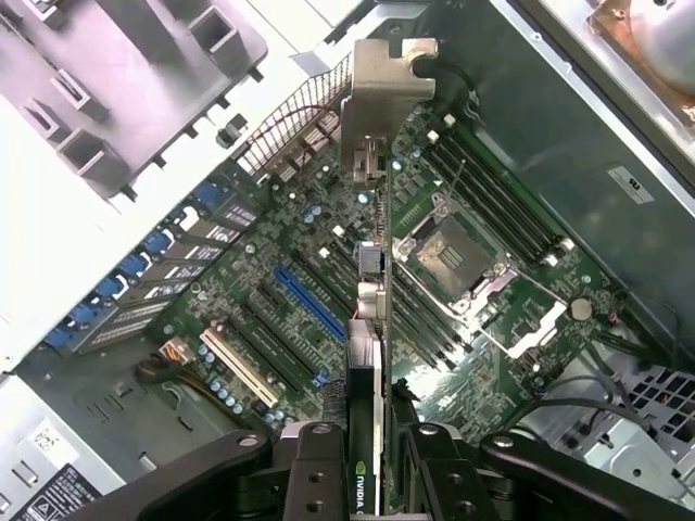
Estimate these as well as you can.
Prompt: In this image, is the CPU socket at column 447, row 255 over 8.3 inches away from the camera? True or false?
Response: True.

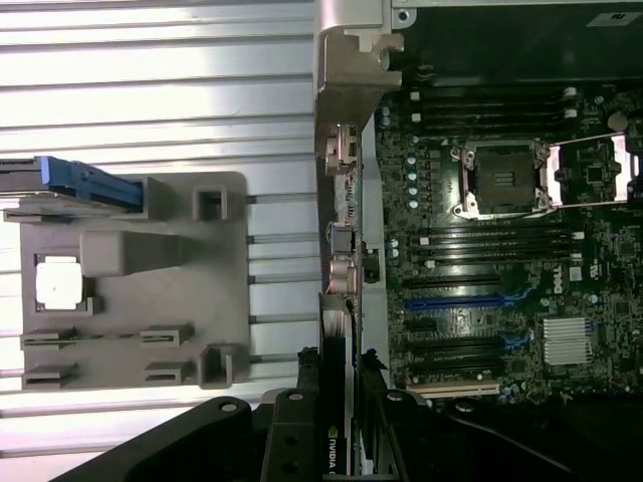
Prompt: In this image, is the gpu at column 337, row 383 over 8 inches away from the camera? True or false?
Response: False.

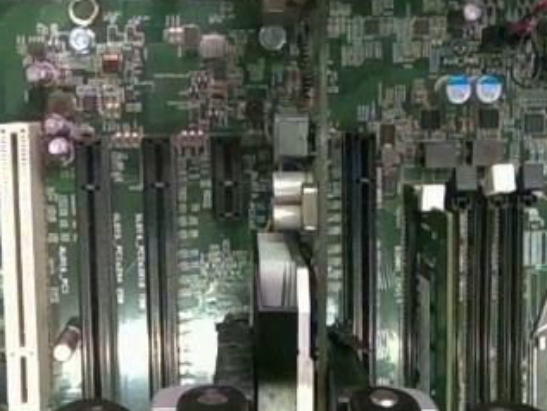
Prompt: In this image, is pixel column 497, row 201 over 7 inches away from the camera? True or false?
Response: True.

